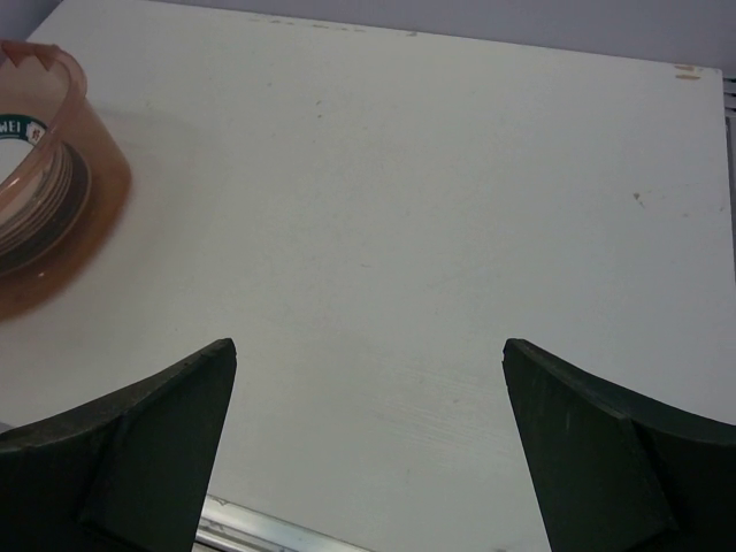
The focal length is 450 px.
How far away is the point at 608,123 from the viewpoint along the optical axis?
23.45 inches

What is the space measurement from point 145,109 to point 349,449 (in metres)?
0.570

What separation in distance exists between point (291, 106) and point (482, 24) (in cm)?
31.2

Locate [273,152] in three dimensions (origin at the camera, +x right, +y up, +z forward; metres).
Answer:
(-0.136, 0.171, 0.609)

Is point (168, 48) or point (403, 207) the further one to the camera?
point (168, 48)

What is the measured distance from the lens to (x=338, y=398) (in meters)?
0.453

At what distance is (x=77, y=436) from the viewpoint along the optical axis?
7.2 cm

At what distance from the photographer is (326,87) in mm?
660

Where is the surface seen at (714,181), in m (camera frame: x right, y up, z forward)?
(0.416, 0.119, 0.545)

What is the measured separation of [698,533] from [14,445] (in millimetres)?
101

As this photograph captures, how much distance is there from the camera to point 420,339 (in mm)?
475

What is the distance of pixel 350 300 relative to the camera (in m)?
0.501

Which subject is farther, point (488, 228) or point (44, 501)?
point (488, 228)

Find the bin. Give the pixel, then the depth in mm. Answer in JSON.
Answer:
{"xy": [92, 196], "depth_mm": 570}

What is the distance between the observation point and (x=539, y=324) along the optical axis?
470mm

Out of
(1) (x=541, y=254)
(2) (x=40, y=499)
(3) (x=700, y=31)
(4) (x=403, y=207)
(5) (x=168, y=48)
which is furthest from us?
(5) (x=168, y=48)

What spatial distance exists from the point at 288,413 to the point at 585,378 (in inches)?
15.25

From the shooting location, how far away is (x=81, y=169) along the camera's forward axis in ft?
1.840
